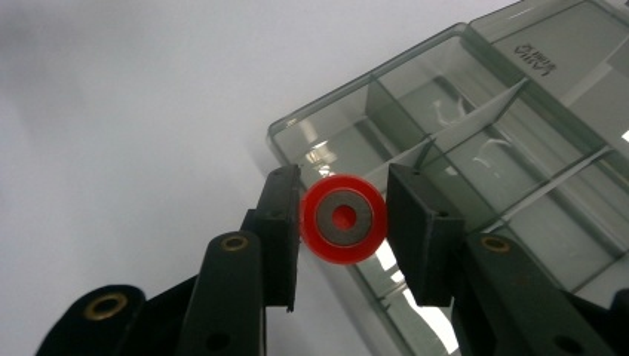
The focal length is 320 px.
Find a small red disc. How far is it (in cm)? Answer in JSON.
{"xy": [343, 206], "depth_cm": 8.9}
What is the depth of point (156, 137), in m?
0.21
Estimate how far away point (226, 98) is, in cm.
22.1
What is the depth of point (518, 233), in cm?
17.2
